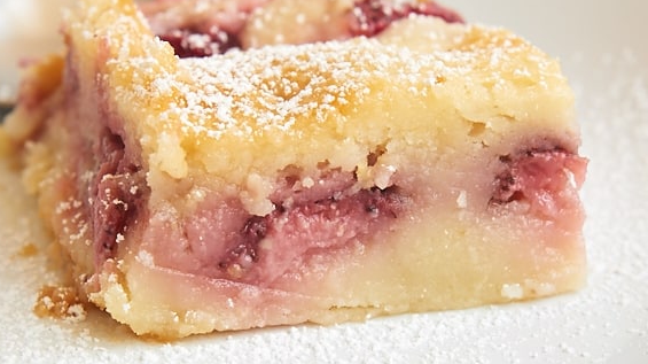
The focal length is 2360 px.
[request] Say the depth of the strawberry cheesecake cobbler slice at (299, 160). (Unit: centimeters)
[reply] 35.4 centimeters
